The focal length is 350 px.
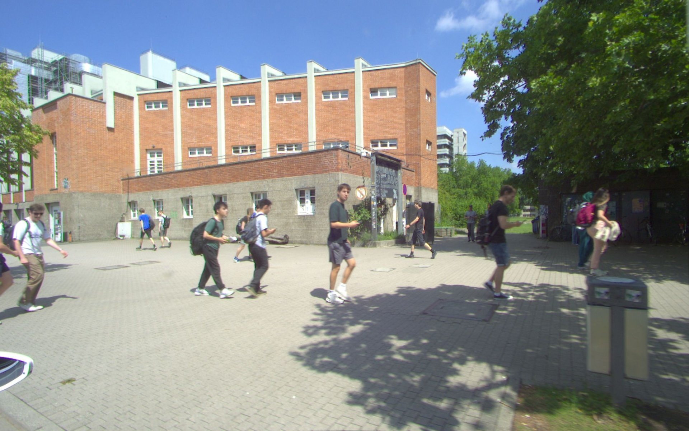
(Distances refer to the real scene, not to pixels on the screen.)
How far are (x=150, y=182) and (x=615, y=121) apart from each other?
78.7 ft

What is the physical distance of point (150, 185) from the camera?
75.3ft

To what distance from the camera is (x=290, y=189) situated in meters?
16.8

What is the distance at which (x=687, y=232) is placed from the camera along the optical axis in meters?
13.3

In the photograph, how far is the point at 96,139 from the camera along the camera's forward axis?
2337 centimetres

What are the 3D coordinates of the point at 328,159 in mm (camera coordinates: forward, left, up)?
(15621, 715, 2670)

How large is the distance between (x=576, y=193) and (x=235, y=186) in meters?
17.0

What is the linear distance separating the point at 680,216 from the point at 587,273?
12165mm

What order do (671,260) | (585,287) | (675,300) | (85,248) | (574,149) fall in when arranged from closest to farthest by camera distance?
(675,300)
(585,287)
(671,260)
(574,149)
(85,248)

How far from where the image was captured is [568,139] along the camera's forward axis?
13870mm

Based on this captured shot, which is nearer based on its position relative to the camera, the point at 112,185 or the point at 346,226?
the point at 346,226

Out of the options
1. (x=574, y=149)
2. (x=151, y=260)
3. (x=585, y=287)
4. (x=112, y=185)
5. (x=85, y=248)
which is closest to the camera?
(x=585, y=287)

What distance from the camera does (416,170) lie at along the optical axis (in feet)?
76.1

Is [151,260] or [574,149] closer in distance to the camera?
[151,260]

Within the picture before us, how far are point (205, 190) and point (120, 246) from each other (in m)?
5.04

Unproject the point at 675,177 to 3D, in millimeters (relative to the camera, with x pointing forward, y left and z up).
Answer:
(15015, -14108, 1830)

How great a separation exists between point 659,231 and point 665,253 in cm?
513

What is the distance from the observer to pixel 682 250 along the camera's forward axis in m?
11.8

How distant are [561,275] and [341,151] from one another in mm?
10279

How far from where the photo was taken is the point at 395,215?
2140cm

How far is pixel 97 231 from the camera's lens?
23.3 m

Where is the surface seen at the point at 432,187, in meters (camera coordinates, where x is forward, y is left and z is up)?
(25.09, -6.26, 2.38)
